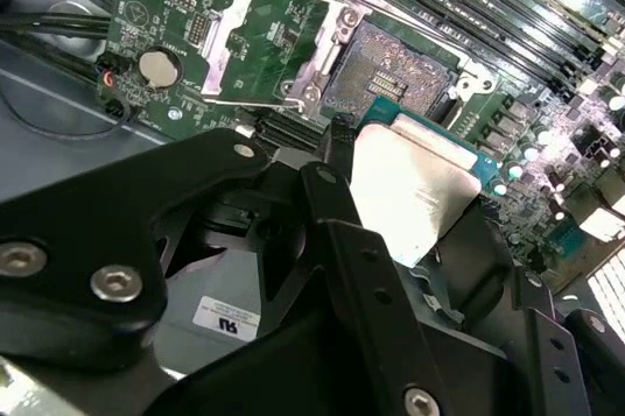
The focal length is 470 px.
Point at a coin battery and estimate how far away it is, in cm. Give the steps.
Location: (157, 67)
Edges: (150, 48), (169, 86)
Size in the image = sqrt((169 - 150)**2 + (86 - 48)**2) = 42 px
True size ~ 2.1 cm
Distance = focal length * true size / size in the image = 470 * 2.1 / 42 = 23.5 cm
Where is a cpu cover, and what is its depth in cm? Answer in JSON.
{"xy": [224, 40], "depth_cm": 19.4}
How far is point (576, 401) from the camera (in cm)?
7.8
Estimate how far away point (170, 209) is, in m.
0.079
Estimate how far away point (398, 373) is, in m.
0.064
